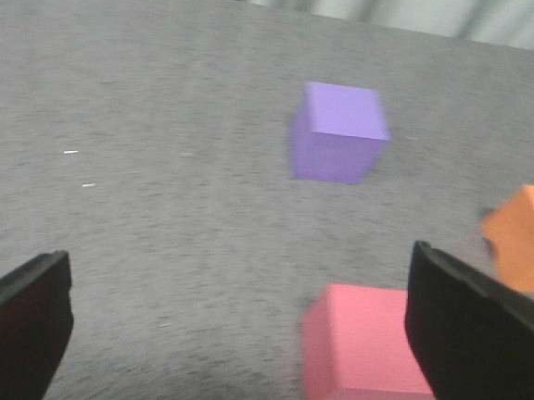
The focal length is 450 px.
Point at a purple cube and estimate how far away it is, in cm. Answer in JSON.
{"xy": [339, 128], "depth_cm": 35.9}
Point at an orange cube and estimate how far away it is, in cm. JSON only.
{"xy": [508, 227], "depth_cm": 37.0}
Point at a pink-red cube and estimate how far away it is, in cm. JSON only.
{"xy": [362, 370], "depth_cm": 24.6}
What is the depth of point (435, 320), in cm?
8.7
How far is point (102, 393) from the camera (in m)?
0.270
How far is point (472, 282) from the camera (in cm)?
7.8
